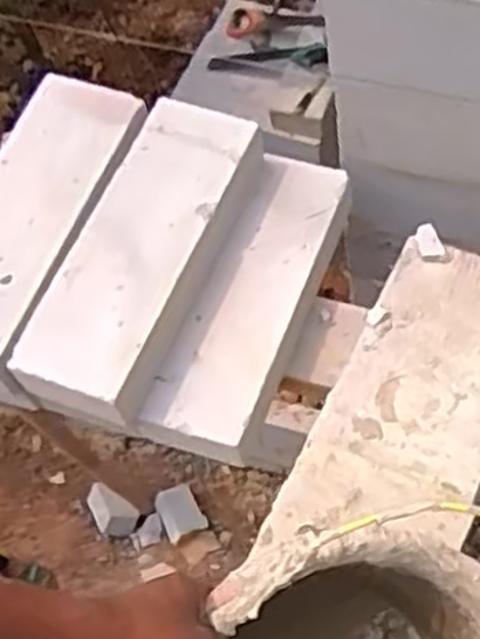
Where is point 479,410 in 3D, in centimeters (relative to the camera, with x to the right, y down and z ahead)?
(43.0, 16.2, 151.7)

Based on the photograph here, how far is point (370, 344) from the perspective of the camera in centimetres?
164.7

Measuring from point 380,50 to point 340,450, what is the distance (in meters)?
0.743

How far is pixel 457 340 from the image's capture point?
5.238ft

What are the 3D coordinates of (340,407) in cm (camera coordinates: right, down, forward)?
(18.5, 16.2, 157.4)

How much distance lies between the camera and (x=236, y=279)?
1.720m

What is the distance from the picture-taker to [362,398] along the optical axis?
1.582 meters

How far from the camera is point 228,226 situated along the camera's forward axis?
1.708 m

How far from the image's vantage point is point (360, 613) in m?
0.703

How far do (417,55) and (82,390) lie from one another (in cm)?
85.3

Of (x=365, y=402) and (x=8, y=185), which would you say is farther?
(x=8, y=185)

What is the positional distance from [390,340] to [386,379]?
86 millimetres

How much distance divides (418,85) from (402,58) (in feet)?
0.198

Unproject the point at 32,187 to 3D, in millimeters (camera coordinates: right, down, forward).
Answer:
(-379, -235, 1744)

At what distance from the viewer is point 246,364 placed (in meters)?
1.570

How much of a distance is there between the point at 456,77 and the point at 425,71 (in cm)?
5.7

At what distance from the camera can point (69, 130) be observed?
1.788m

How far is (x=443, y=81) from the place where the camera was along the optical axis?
65.61 inches

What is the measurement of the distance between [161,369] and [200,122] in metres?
0.506
